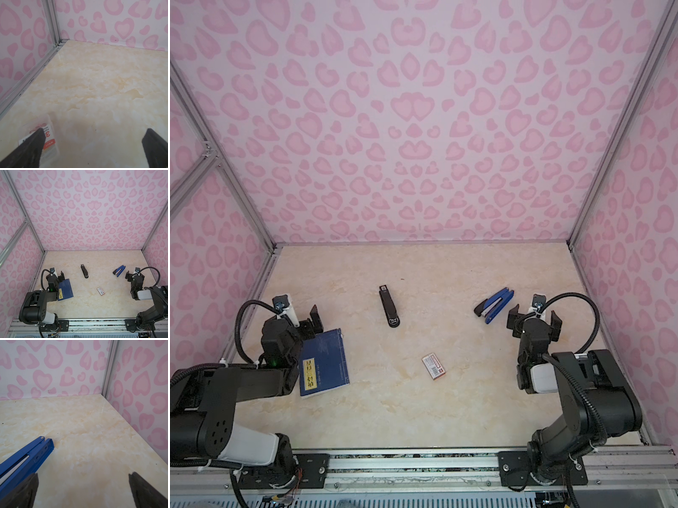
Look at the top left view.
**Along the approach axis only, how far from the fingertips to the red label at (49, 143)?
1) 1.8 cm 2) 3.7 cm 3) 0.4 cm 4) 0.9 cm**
2) 3.7 cm

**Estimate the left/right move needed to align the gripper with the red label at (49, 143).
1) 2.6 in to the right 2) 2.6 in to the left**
2) 2.6 in to the left

